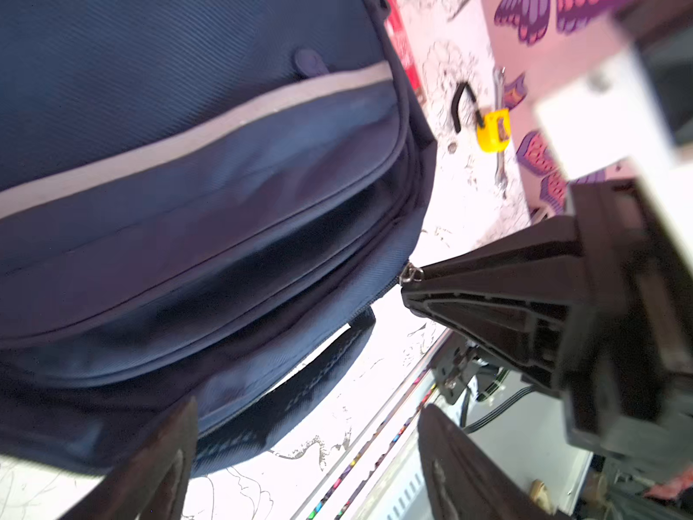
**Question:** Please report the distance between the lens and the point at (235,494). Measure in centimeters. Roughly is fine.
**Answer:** 24 centimeters

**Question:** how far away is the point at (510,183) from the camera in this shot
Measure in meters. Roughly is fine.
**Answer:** 0.53 meters

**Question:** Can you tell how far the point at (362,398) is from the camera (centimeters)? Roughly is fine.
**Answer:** 33 centimeters

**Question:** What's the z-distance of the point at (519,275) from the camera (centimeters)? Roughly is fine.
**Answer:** 14 centimeters

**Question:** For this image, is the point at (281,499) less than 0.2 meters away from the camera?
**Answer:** no

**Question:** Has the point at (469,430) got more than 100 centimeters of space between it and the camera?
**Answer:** no

